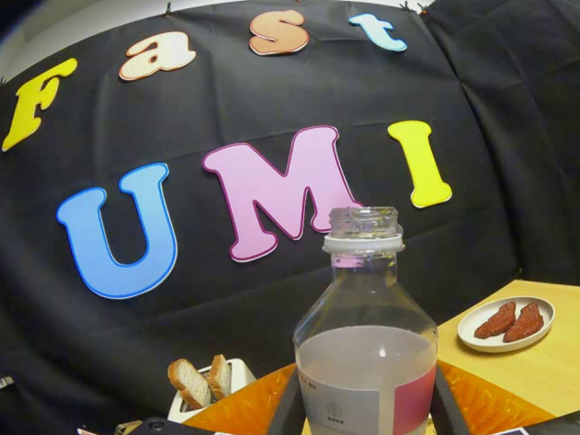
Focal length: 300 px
> I want the one farther from the camera, point (x=280, y=243) or the uncapped bottle. Reply in plain English.
From the camera's viewpoint, the farther of point (x=280, y=243) and the uncapped bottle is point (x=280, y=243).
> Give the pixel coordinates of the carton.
I'd need a view that shows the carton, and this one doesn't.
